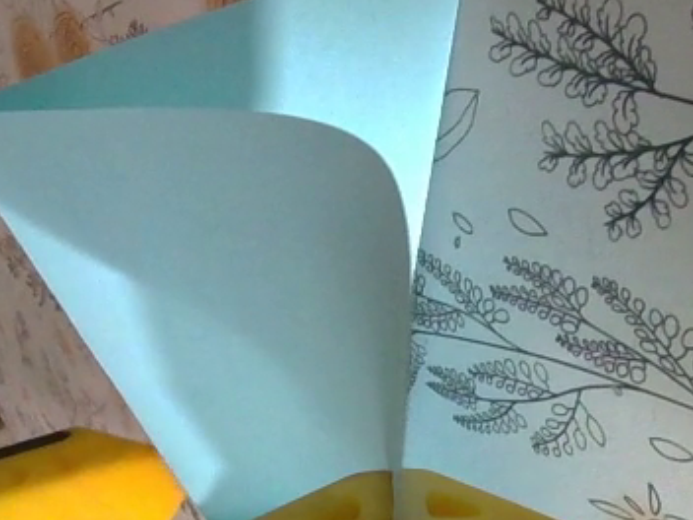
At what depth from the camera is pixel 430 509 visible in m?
0.082

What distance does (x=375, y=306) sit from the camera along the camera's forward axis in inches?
4.30

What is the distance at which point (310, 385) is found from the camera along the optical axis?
4.75 inches

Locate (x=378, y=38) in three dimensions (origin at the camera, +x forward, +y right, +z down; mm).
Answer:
(105, 5, -31)

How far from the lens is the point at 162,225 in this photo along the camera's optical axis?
10.8cm

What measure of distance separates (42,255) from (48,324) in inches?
10.87

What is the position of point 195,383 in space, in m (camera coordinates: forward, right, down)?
(0.129, -0.025, 0.020)

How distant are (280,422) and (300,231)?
1.52 inches

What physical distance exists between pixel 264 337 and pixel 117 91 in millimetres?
42

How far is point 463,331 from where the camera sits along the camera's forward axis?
13.1 centimetres

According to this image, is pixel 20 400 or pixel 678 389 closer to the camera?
pixel 678 389

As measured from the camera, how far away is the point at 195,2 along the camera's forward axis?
6.46 inches

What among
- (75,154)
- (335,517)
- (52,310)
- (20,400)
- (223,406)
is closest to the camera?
(335,517)

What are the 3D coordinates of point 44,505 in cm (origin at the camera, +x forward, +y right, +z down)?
(20.0, -7.6, 6.1)

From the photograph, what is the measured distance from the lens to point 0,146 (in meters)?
0.104

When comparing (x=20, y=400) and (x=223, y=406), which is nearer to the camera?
(x=223, y=406)

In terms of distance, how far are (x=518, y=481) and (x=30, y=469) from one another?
135mm

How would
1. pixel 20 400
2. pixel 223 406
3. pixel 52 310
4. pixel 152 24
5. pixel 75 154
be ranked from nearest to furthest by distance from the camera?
pixel 75 154 < pixel 223 406 < pixel 152 24 < pixel 52 310 < pixel 20 400

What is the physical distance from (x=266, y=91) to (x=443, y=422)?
0.074 m

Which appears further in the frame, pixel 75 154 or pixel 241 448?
pixel 241 448

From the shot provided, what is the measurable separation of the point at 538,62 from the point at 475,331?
4.8 cm

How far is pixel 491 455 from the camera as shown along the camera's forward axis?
0.451ft

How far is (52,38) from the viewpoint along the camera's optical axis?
240 millimetres
